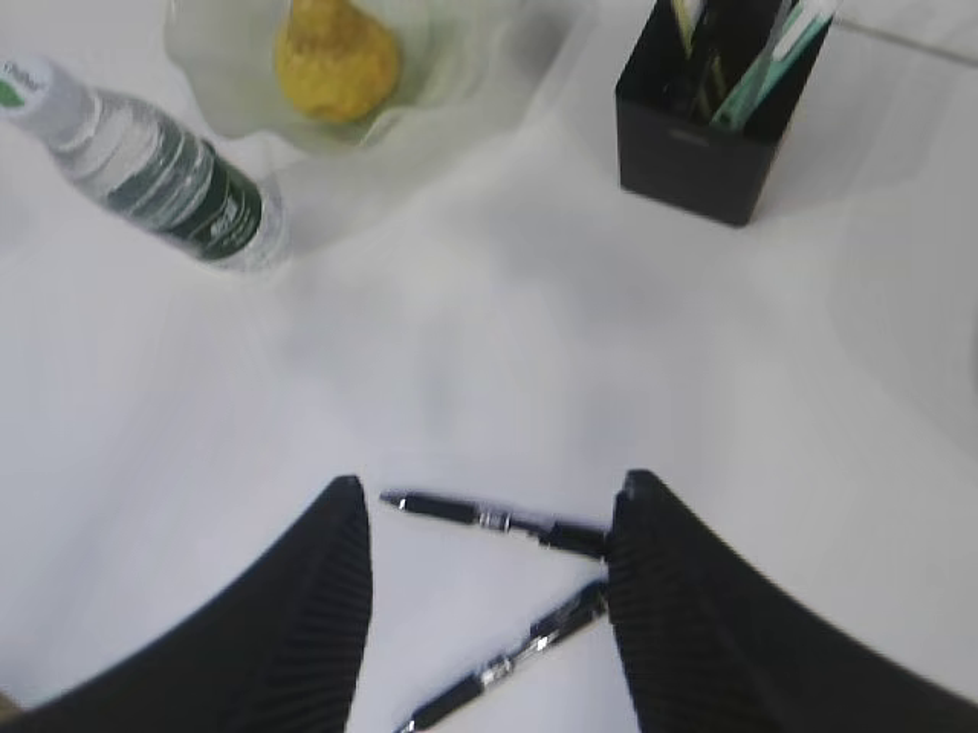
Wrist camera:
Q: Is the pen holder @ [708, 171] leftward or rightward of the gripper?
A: Right.
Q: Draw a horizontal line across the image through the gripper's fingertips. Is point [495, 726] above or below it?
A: Below.
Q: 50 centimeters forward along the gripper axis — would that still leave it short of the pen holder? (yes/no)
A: No.
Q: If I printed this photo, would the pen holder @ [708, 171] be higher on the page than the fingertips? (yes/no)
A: Yes.
